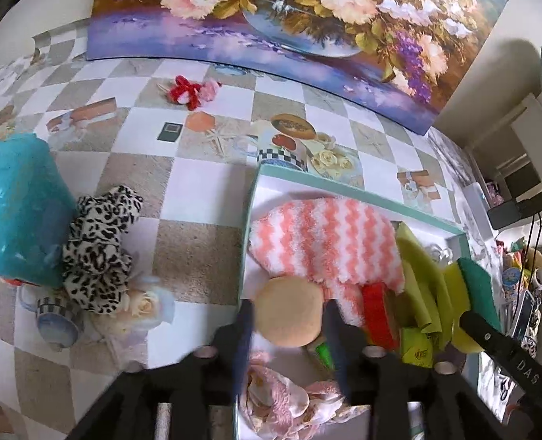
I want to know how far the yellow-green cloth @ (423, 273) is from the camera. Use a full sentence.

Measured from the camera, the yellow-green cloth @ (423, 273) is 19.6 cm away.

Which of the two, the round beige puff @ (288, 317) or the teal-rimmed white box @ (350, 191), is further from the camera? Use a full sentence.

Of the round beige puff @ (288, 317) and the teal-rimmed white box @ (350, 191), the camera is farther from the teal-rimmed white box.

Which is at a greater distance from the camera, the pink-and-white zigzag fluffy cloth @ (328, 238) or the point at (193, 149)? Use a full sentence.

Of the two, the pink-and-white zigzag fluffy cloth @ (328, 238) and the point at (193, 149), the farther is the point at (193, 149).

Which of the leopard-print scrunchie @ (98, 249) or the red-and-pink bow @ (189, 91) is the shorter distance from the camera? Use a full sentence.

Between the leopard-print scrunchie @ (98, 249) and the red-and-pink bow @ (189, 91), the one closer to the camera is the leopard-print scrunchie.

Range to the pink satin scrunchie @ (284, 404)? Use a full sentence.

The picture puts the pink satin scrunchie @ (284, 404) at a depth of 10.4 cm.

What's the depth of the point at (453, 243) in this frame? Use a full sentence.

Relative to the camera, the point at (453, 243) sits at a depth of 26.9 cm.

